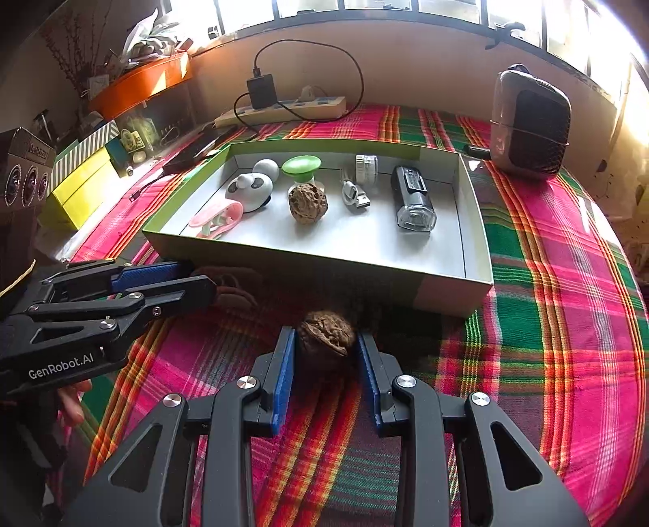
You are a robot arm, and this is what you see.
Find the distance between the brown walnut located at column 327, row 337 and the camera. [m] about 0.109m
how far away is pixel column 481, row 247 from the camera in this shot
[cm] about 12.3cm
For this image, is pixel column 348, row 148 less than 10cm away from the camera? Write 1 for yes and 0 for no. 0
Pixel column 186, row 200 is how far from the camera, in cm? about 20.2cm
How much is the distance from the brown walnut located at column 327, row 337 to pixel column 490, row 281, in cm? about 8.5cm
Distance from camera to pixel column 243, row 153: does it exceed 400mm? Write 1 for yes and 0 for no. 0
